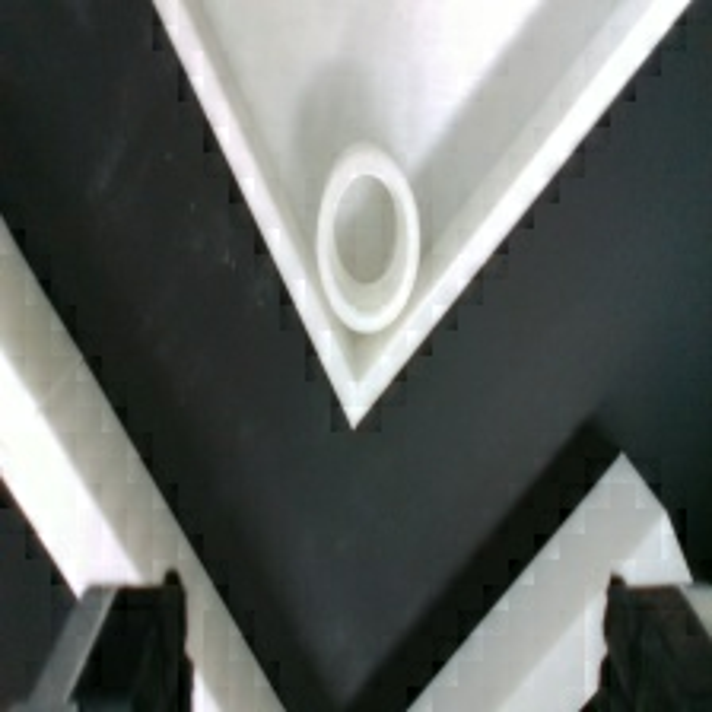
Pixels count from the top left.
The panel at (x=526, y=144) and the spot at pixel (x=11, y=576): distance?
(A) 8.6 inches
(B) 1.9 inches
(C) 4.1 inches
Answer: (A) 8.6 inches
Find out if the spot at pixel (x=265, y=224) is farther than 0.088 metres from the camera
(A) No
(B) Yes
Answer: (B) Yes
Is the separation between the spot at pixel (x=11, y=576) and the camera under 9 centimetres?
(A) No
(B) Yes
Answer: (A) No
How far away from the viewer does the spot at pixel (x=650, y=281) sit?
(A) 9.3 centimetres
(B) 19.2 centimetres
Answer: (B) 19.2 centimetres
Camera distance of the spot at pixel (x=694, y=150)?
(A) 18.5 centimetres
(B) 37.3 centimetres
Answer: (A) 18.5 centimetres
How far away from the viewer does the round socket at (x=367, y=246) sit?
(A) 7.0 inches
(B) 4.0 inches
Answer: (A) 7.0 inches
